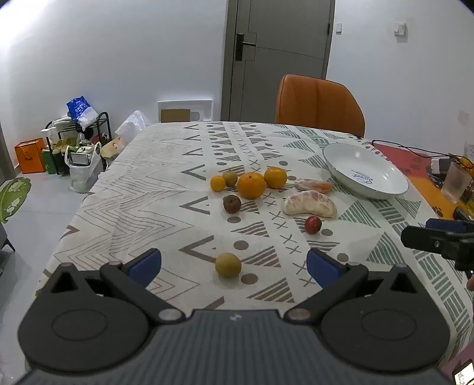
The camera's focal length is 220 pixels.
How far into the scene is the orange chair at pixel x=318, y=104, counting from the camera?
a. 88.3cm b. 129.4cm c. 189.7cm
a
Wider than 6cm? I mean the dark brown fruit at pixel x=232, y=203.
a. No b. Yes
a
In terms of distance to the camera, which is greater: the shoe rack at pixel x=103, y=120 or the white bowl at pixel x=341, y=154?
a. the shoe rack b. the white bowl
a
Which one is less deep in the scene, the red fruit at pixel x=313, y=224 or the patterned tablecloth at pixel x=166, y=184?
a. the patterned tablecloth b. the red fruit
b
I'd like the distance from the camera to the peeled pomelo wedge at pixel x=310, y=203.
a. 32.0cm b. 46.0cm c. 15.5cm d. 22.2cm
a
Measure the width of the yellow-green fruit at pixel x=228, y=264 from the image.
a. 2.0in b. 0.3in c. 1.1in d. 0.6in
c
